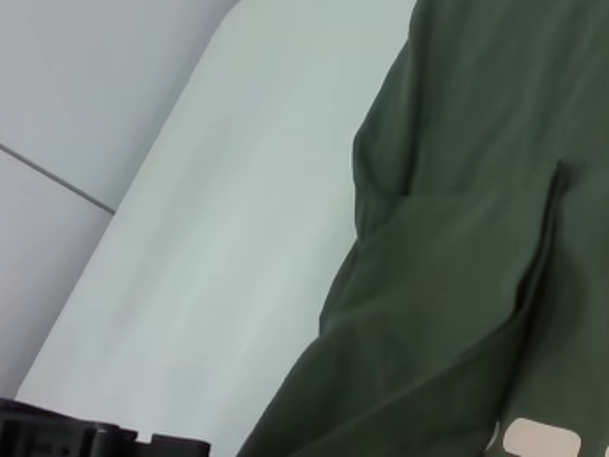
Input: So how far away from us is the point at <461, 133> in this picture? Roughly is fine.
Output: 18 inches
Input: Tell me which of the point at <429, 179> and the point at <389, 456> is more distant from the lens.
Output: the point at <429, 179>
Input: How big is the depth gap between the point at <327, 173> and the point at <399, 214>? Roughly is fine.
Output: 5 inches
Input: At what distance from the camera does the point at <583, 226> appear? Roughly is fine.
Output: 14 inches
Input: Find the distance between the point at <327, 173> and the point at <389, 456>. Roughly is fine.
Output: 9 inches
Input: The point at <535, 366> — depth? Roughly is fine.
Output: 14 inches
